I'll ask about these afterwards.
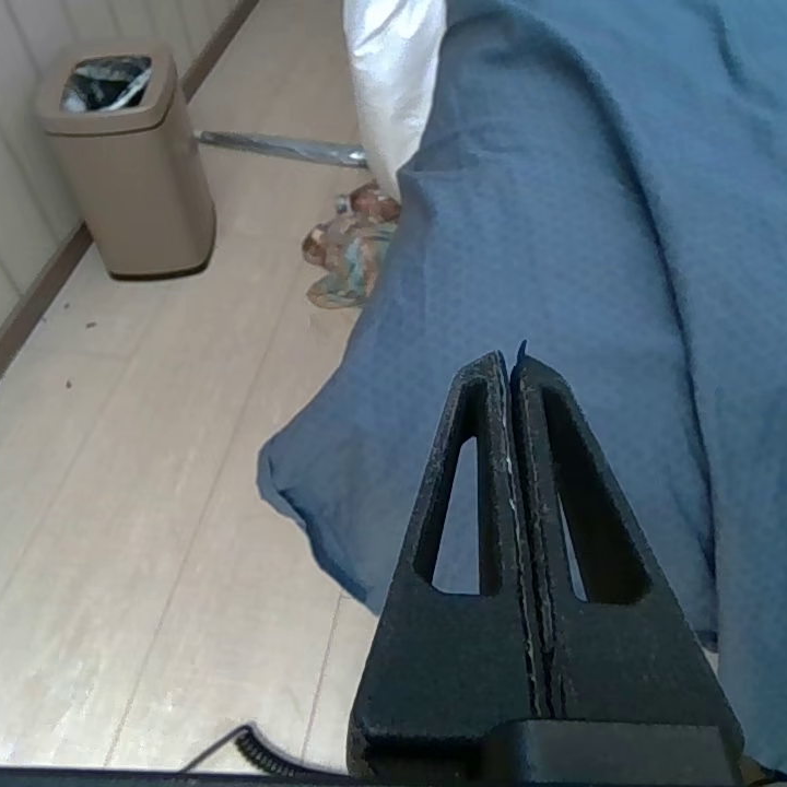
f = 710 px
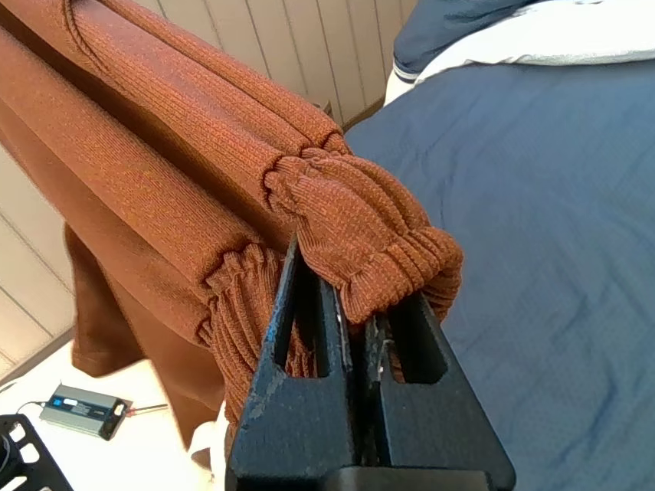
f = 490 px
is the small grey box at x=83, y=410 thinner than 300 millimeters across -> Yes.
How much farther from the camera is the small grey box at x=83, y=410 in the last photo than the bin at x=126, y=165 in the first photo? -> 218 millimeters.
